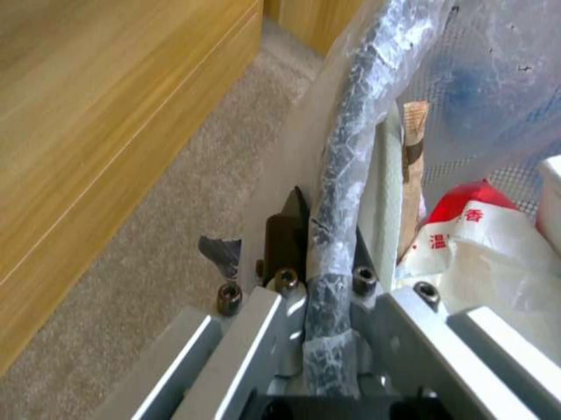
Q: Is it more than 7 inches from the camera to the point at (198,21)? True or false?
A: true
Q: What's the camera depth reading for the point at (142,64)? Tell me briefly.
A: 14.9 inches or so.
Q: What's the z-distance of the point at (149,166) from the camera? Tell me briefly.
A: 15.3 inches or so.
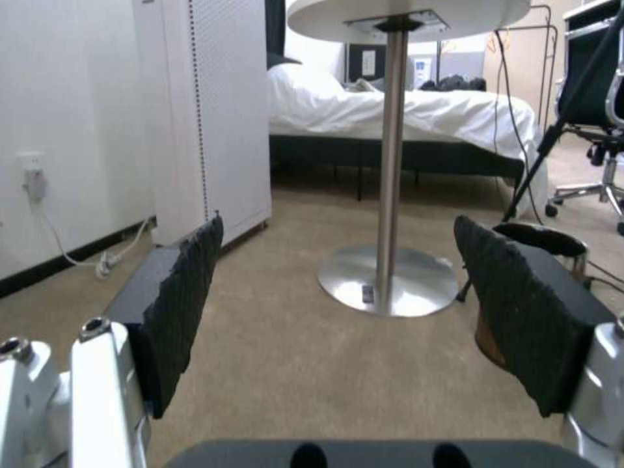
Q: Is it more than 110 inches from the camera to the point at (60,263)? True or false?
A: false
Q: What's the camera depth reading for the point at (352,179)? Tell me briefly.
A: 112.5 inches or so.
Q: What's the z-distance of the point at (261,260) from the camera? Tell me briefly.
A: 56.0 inches or so.
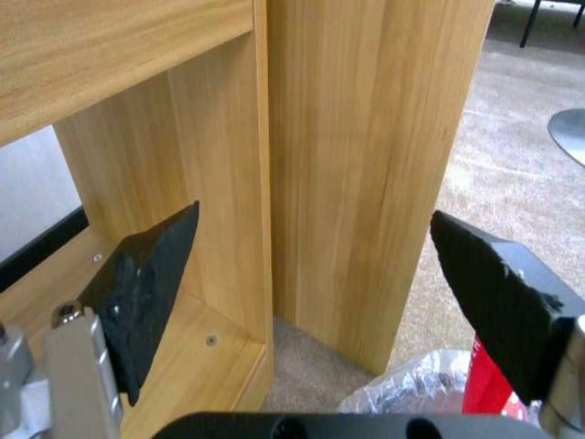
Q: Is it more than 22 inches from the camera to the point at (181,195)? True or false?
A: false
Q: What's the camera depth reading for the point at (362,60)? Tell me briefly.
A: 12.0 inches or so.
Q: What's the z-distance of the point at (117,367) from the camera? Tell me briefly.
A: 3.1 inches or so.
